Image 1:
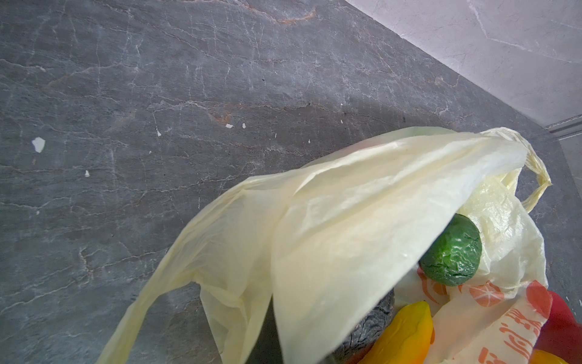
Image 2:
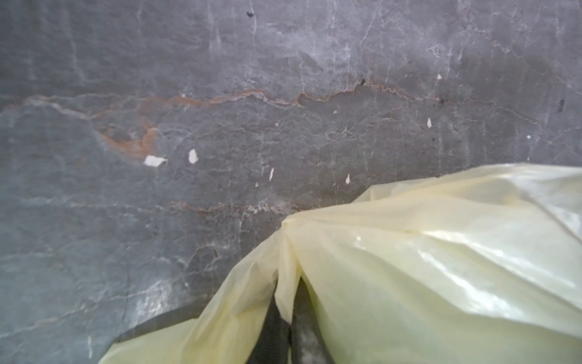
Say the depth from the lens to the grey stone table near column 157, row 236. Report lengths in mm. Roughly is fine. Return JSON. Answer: {"value_mm": 84}
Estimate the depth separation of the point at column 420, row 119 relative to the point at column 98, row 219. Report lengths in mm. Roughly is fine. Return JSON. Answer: {"value_mm": 35}
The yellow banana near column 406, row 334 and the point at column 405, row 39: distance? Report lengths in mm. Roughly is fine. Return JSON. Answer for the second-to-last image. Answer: {"value_mm": 429}
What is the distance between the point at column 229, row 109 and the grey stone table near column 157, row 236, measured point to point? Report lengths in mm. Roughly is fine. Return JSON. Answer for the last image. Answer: {"value_mm": 58}
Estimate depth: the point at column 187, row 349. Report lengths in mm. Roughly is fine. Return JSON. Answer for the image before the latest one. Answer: {"value_mm": 142}
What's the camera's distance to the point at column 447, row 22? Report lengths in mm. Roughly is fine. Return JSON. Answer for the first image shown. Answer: {"value_mm": 372}
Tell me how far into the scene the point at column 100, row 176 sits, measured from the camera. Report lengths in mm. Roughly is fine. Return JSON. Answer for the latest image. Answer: {"value_mm": 77}
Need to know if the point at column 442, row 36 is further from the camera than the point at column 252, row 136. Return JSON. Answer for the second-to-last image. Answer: {"value": true}
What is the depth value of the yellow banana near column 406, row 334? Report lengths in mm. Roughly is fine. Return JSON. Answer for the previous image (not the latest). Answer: {"value_mm": 185}
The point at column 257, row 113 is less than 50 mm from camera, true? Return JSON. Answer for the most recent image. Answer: {"value": false}
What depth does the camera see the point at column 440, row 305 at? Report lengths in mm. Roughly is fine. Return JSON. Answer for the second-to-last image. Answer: {"value_mm": 221}
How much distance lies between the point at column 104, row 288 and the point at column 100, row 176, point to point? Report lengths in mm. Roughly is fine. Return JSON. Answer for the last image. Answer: {"value_mm": 42}
